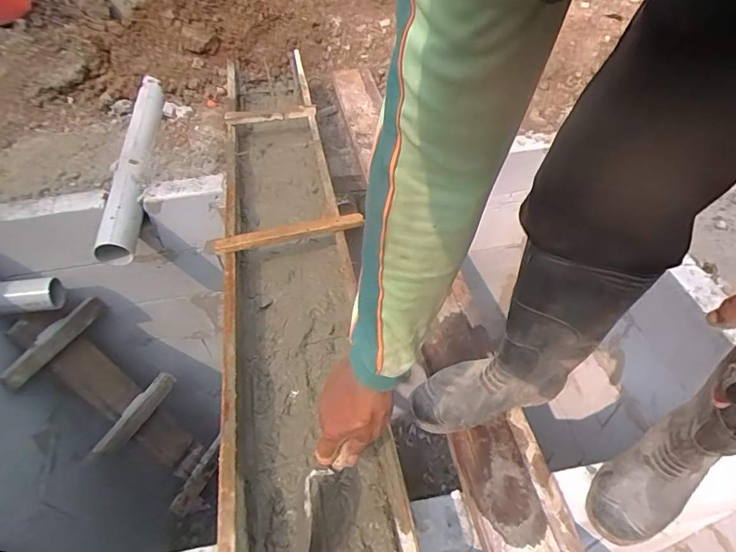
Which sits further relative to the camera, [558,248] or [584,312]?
[584,312]

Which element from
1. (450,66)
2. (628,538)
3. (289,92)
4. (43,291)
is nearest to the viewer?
(450,66)

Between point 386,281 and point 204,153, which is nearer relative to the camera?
point 386,281

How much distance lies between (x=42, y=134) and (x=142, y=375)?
817 millimetres

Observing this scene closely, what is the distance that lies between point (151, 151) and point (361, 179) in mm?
623

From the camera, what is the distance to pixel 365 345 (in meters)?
0.474

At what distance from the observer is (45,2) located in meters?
1.859

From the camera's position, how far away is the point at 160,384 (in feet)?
5.128

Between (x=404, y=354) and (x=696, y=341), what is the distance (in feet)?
2.729

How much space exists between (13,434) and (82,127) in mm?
908

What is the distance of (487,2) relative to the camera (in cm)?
25.7

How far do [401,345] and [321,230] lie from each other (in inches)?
18.74

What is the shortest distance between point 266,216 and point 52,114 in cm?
101.7

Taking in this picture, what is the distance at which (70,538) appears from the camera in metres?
1.416

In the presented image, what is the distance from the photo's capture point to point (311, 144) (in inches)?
47.23

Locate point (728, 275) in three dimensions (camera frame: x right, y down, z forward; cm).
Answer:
(77.5, -0.2, 99.5)

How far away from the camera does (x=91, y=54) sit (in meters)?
1.716

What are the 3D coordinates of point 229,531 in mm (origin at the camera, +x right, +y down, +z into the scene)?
(-167, 308, 575)

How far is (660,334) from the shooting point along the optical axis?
3.414 feet

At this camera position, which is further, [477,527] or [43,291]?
[43,291]

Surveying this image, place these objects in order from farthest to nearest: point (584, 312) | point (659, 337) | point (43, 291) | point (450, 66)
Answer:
point (43, 291) > point (659, 337) > point (584, 312) > point (450, 66)

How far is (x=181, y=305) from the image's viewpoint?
151.2cm

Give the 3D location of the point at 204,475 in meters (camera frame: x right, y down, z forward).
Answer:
(-0.575, 0.702, 1.673)
